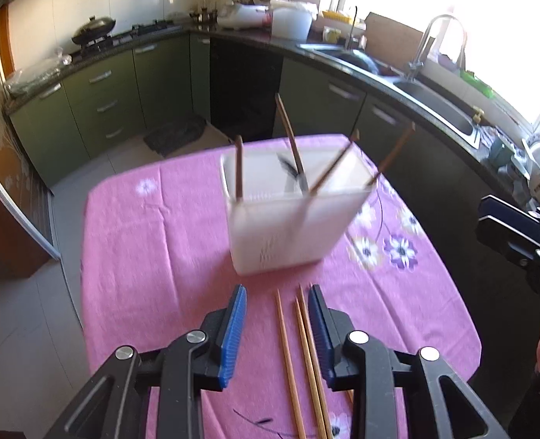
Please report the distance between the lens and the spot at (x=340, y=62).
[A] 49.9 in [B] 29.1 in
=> [B] 29.1 in
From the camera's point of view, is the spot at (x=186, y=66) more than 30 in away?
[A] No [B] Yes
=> [B] Yes
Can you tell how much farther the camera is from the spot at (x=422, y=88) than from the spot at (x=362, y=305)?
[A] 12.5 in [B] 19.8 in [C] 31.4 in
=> [B] 19.8 in
